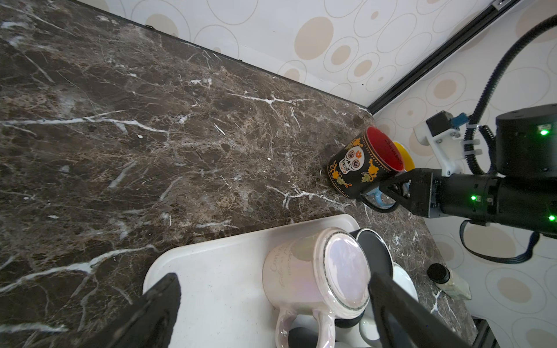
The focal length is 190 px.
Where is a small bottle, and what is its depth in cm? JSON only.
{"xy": [449, 280], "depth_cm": 47.2}
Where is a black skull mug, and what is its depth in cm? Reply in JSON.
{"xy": [358, 165], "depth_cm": 37.2}
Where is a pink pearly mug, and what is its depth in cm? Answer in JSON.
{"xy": [301, 277], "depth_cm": 20.4}
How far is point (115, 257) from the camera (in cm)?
20.4
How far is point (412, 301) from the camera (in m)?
0.072
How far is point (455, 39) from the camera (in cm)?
59.7
